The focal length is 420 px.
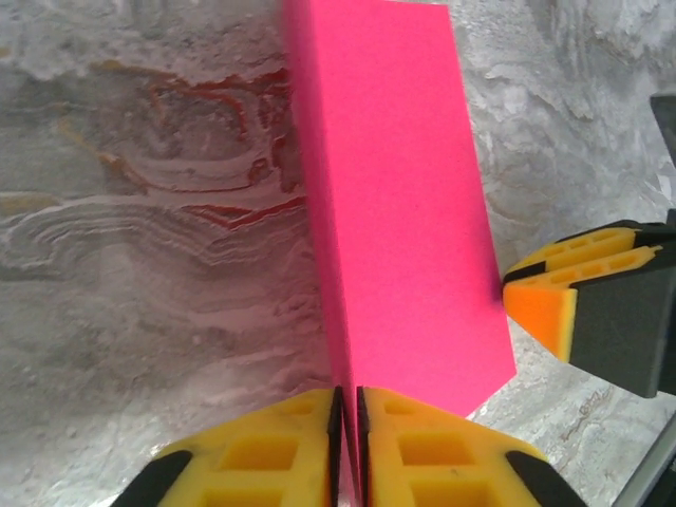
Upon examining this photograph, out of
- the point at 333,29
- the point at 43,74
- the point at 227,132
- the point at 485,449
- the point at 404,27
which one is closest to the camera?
the point at 485,449

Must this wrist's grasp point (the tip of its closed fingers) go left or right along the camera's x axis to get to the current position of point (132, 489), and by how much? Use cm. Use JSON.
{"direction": "left", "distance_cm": 2.9}

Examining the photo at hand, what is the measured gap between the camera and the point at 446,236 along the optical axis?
18.8cm

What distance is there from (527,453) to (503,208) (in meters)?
0.174

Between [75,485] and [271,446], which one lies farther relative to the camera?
[75,485]

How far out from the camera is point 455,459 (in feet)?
0.223

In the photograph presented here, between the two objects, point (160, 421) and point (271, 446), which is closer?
point (271, 446)

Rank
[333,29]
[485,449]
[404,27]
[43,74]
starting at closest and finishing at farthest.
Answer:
[485,449], [43,74], [333,29], [404,27]

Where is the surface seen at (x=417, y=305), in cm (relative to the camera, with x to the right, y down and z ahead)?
(3.2, 2.2, 17.6)

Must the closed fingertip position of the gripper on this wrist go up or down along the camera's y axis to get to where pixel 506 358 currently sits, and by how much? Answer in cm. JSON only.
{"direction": "down", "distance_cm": 2.0}

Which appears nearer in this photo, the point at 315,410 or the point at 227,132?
the point at 315,410

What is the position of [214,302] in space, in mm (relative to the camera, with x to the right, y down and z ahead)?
(-40, 15, 128)

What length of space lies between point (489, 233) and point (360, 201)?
8.4 cm

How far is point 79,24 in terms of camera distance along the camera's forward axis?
10.7 cm

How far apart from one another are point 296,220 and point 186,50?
0.062 meters

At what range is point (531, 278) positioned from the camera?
7.64 inches

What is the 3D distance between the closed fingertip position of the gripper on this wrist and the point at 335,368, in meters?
0.060

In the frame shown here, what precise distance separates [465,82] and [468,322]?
0.379 feet

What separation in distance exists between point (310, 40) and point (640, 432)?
375 mm

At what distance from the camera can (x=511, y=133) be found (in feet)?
0.730

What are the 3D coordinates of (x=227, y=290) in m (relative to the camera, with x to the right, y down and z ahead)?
(-0.036, 0.012, 0.130)

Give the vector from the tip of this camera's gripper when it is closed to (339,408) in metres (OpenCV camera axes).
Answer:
(-0.002, -0.005, -0.011)

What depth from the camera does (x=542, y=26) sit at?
0.795 feet

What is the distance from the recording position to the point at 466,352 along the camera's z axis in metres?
0.195

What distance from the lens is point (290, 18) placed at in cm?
14.4

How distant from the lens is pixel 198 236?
4.91 inches

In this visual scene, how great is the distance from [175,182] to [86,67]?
3.6cm
